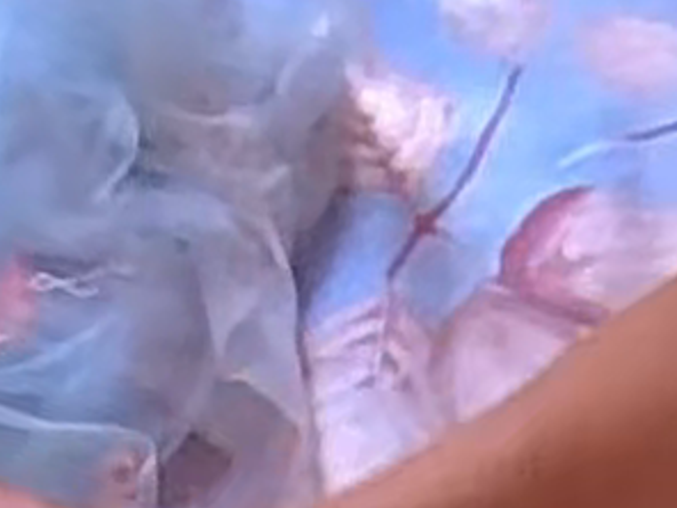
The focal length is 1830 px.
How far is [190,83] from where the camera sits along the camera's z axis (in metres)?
0.71

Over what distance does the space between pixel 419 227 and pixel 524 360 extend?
7.2cm

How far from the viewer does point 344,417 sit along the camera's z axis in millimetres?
687

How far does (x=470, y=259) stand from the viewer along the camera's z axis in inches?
29.04

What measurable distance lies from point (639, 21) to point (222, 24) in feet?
0.61

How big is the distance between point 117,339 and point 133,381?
16 mm

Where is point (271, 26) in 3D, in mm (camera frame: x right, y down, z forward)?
(-27, -90, 736)

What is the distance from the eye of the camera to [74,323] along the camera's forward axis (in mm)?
632

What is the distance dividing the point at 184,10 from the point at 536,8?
0.535 feet

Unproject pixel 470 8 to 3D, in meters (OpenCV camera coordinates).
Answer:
(0.055, -0.105, 0.800)

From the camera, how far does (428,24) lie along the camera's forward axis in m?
0.80

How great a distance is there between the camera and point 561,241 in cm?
74.2

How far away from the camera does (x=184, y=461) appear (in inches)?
25.23

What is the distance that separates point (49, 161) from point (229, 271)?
0.07m

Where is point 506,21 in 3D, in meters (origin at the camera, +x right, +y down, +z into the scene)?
(0.070, -0.098, 0.794)

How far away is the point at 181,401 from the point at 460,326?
4.92 inches

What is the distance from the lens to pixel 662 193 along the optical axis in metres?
0.76

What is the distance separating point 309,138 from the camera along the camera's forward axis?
739mm
